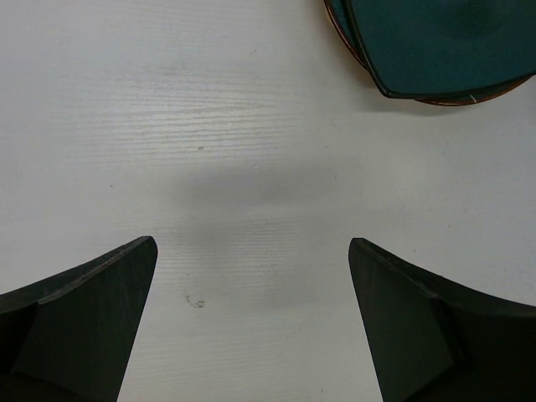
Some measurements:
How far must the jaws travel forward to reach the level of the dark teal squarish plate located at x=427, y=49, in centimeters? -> 15.9cm.
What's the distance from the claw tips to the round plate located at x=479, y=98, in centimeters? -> 21.5cm.
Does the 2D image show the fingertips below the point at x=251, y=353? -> No.
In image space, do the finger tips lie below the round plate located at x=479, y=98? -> Yes.
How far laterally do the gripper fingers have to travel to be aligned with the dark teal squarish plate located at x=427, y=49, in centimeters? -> 12.4cm to the right.
